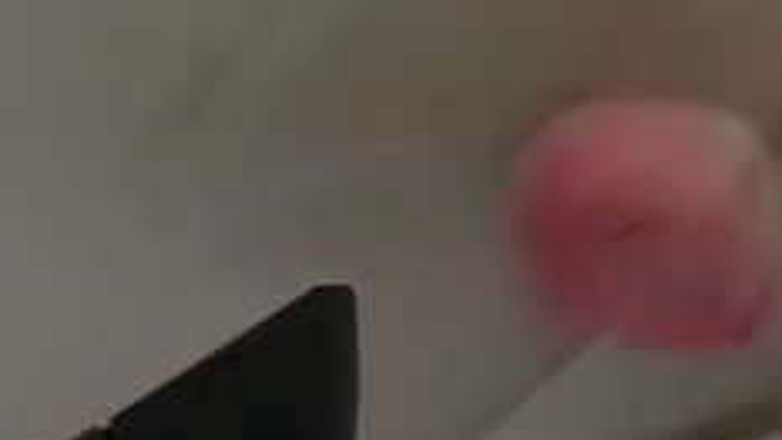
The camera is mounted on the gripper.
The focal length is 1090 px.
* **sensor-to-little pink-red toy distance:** 12.0 cm
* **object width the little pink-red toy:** 3.0 cm
